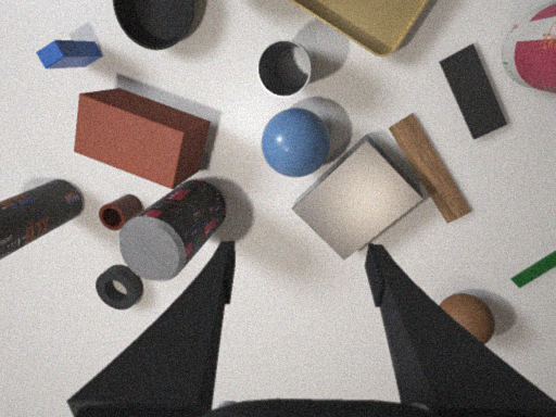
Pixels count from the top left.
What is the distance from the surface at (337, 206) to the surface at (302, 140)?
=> 3.3 in
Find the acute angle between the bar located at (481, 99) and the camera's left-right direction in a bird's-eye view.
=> 60°
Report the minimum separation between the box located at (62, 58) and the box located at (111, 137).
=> 1.4 in
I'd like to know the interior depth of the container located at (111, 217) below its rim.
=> 1.5 in
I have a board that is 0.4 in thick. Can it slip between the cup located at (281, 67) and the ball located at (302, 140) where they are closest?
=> yes
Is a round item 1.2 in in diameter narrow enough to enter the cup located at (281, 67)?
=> yes
